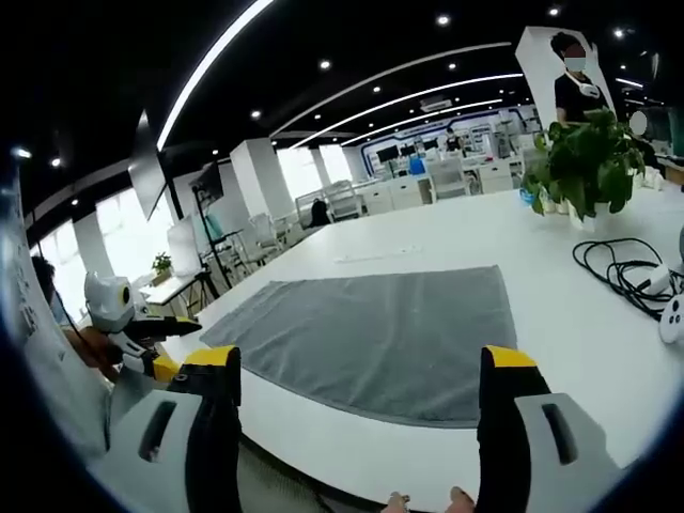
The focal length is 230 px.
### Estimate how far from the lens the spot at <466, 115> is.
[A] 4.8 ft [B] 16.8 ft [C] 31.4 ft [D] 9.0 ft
B

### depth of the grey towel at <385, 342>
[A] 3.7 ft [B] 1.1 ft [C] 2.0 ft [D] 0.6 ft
B

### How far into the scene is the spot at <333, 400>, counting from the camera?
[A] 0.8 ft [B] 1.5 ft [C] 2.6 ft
A

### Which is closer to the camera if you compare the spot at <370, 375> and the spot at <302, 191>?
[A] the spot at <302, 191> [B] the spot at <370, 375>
B

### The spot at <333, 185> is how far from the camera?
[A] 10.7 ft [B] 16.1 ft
A

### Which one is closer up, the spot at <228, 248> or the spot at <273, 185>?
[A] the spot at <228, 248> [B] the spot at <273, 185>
A

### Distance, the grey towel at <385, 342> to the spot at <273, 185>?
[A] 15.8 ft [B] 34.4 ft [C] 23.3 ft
A

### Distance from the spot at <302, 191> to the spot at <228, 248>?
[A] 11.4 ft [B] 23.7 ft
A

